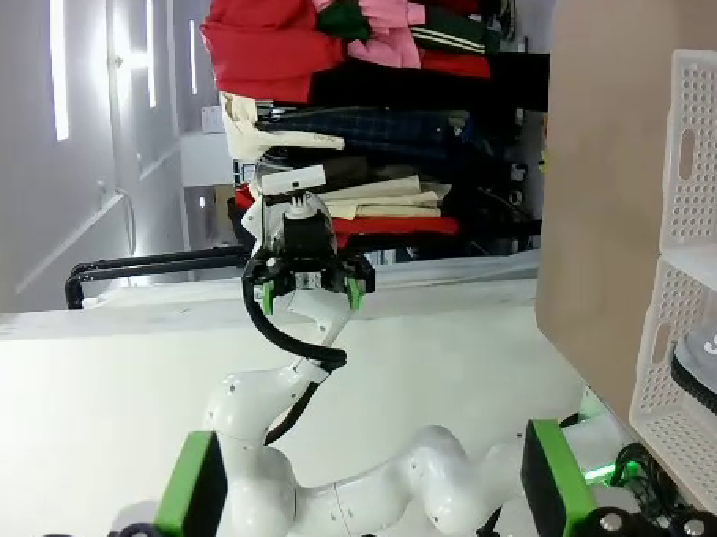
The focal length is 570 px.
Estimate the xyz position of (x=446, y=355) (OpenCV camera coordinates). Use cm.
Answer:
(31.9, 31.4, 204.4)

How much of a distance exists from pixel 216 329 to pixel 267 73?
877 mm

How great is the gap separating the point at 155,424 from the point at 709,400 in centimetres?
195.3

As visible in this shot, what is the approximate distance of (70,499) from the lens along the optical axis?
81.41 inches

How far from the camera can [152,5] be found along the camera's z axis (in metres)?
5.055

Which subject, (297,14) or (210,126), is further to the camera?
(210,126)

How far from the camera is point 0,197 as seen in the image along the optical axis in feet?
7.196

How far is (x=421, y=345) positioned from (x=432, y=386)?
0.585 feet

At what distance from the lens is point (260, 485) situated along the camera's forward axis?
2.821 ft

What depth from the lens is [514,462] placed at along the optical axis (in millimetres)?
938

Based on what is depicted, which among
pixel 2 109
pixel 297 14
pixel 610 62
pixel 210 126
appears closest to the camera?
pixel 610 62

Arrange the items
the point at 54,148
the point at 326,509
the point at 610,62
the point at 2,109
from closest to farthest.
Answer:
the point at 610,62
the point at 326,509
the point at 2,109
the point at 54,148

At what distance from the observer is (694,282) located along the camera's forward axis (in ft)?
1.825

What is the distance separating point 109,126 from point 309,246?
3.809 m

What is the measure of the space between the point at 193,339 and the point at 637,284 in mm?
1555

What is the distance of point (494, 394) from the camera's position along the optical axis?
212.3cm

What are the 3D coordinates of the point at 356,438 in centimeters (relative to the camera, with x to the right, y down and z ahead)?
(-0.7, 64.2, 209.8)

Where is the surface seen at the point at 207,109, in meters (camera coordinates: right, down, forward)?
(-1.824, -1.917, 6.562)

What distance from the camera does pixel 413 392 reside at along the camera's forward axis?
207.0 cm

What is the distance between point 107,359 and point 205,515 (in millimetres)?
2003

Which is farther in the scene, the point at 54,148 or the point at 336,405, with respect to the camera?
the point at 54,148

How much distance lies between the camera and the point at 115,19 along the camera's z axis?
3948mm

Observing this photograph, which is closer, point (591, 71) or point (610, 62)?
point (610, 62)
